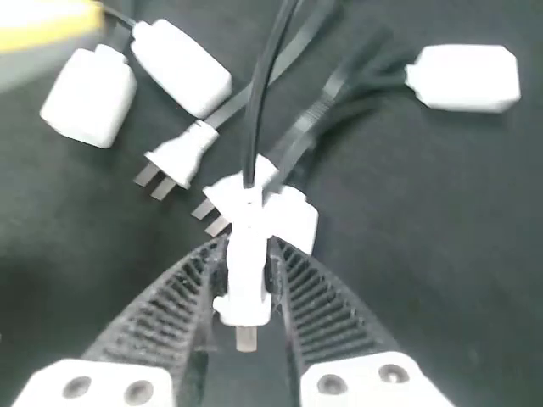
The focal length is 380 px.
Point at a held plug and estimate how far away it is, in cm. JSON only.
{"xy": [244, 283], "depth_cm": 11.9}
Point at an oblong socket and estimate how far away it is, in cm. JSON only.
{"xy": [466, 76], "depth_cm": 22.1}
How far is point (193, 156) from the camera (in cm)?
22.2
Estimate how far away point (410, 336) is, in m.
0.209
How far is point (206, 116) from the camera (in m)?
0.234
